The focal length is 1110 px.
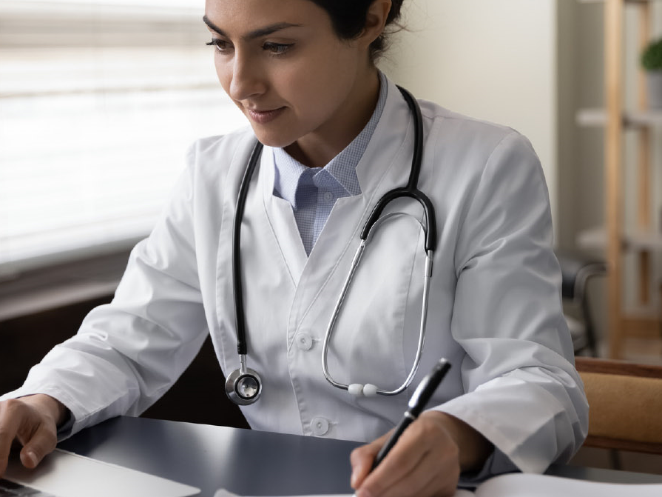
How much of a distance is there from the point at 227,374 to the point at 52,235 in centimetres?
135

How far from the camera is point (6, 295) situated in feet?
8.19

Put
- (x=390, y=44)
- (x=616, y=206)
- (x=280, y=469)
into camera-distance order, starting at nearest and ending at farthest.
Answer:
(x=280, y=469)
(x=390, y=44)
(x=616, y=206)

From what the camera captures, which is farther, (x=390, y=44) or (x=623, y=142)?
(x=623, y=142)

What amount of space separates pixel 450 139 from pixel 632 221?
2.75 meters

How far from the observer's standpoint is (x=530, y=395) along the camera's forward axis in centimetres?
113

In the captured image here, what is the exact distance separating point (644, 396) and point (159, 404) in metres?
1.35

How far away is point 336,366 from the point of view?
132 centimetres

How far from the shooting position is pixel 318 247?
1.36 m

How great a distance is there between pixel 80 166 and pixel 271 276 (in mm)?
1429

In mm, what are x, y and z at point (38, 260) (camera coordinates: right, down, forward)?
(-694, 29, 2599)

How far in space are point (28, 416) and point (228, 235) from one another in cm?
40

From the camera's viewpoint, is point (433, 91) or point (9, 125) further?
point (433, 91)

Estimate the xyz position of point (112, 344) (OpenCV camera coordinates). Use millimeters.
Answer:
(-275, 121, 1380)

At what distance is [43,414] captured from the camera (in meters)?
1.13

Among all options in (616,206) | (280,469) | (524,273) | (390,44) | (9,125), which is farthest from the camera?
(616,206)

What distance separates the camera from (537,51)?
3.81m

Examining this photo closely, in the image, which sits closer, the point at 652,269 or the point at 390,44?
the point at 390,44

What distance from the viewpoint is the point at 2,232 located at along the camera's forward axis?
2.49 meters

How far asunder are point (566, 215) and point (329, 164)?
9.02 feet

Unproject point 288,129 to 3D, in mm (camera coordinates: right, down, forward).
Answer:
(-51, -142, 1326)

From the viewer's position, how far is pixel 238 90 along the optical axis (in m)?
1.28

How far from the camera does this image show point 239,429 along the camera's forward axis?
47.2 inches
